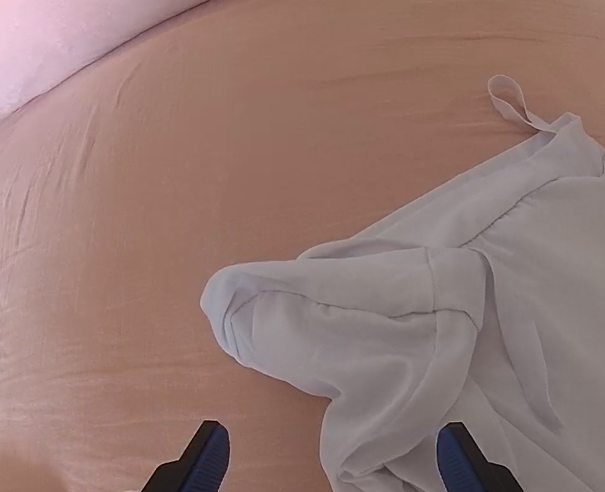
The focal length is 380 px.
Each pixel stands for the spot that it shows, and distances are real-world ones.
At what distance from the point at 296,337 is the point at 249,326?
0.077 feet

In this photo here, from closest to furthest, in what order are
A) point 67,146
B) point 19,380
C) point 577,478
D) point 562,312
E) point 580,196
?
point 577,478 < point 562,312 < point 580,196 < point 19,380 < point 67,146

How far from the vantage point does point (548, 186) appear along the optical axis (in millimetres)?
180

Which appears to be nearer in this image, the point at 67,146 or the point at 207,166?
the point at 207,166

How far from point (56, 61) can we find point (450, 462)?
733 millimetres

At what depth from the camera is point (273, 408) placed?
0.539 ft

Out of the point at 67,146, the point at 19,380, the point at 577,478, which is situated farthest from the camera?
the point at 67,146

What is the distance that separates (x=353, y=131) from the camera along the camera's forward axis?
0.245 meters

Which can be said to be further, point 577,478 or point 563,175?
point 563,175

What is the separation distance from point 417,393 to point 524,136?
0.596 ft

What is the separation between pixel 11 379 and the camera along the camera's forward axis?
0.234 metres

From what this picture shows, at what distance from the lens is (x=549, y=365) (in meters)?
0.136

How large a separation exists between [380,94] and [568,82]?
0.153m

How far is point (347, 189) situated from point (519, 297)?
0.113 meters

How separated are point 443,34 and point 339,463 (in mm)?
343

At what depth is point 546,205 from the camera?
0.577ft

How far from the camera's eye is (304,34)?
1.134 feet

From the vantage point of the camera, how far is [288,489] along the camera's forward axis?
141 millimetres

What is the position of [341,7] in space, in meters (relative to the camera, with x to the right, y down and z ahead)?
(0.036, -0.272, 0.365)

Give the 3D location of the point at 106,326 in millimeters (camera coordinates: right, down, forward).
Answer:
(-131, 47, 223)

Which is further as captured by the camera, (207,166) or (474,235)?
(207,166)

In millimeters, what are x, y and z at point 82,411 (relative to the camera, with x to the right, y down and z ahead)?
(-143, 96, 195)

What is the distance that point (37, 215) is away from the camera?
337 mm
